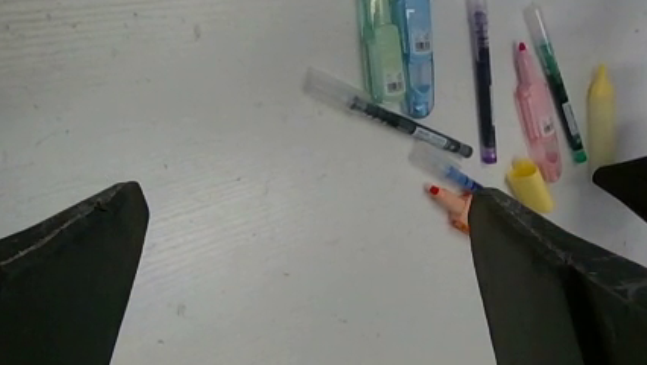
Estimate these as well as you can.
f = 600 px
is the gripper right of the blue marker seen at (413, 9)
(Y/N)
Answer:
N
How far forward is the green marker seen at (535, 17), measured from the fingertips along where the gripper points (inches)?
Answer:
11.1 inches
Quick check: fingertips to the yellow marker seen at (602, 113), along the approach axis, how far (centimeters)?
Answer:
25.5 centimeters
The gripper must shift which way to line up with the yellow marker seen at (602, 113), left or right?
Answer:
right
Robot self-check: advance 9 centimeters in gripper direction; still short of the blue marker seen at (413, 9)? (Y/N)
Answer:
Y
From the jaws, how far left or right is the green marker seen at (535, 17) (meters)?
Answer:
0.166 meters right
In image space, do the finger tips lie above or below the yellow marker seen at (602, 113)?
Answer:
below
